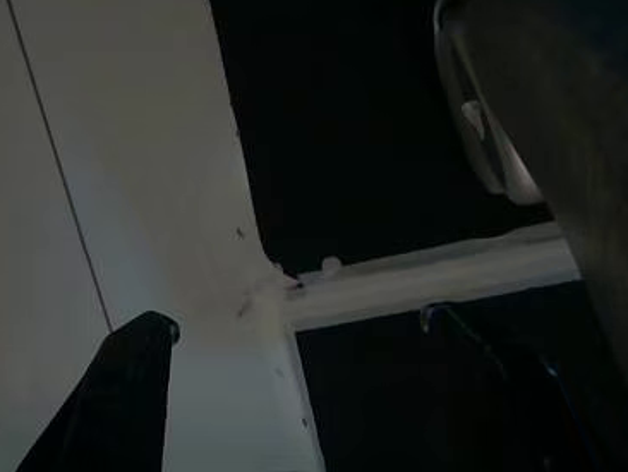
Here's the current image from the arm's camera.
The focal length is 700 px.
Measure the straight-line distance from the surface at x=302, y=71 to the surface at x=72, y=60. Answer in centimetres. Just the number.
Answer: 22.6
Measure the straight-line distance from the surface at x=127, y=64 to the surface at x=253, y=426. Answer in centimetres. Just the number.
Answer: 42.7
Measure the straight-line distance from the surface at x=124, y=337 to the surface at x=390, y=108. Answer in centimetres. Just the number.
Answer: 54.8
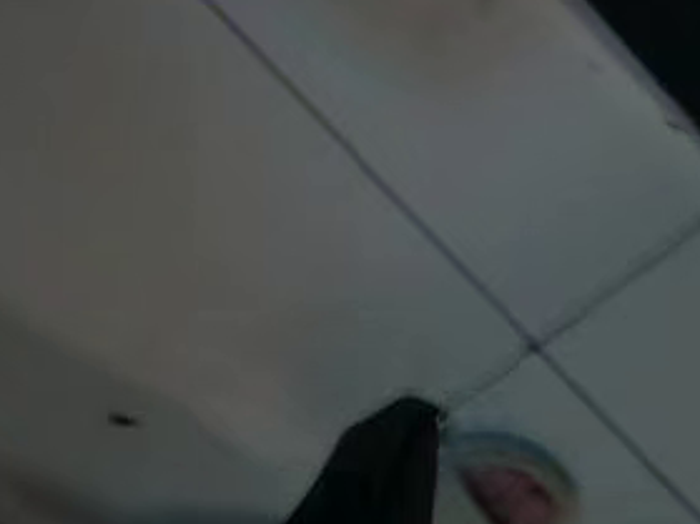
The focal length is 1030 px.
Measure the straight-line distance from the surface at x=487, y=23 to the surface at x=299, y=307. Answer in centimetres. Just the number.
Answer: 28.5
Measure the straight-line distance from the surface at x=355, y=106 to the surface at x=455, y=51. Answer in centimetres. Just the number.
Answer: 8.9
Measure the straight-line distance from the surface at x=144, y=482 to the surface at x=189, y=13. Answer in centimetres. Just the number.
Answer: 44.9
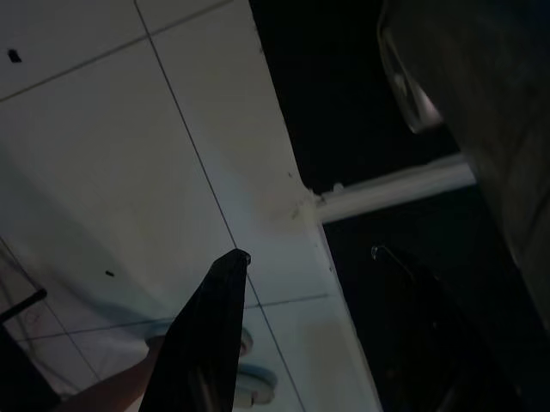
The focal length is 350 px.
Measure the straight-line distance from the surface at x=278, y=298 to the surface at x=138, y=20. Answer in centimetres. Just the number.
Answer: 64.7
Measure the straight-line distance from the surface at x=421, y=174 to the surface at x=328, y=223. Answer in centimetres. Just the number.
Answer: 20.4
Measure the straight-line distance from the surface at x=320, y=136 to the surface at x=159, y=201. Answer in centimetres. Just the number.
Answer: 39.3
